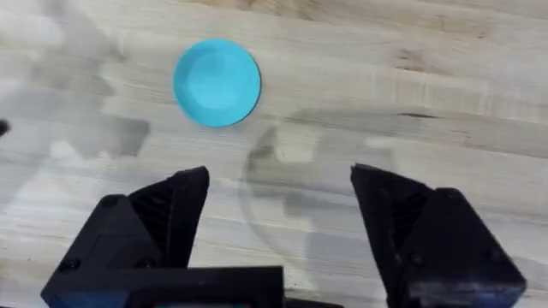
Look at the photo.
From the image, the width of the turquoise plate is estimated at 12 cm.
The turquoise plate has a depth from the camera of 41 cm.
